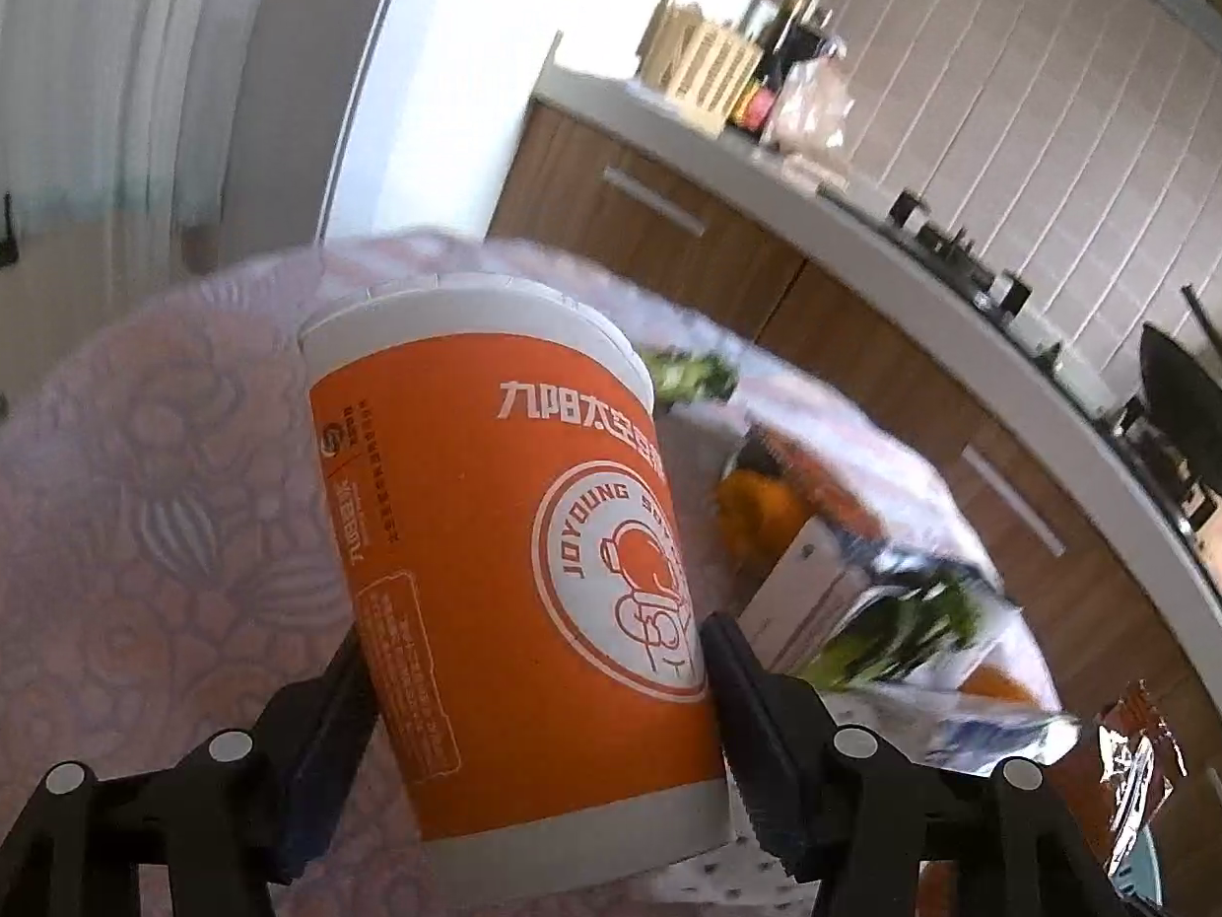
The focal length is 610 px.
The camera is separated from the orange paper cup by 95 millimetres.
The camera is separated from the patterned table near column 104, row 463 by 158 millimetres.
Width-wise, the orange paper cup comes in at 60 millimetres.
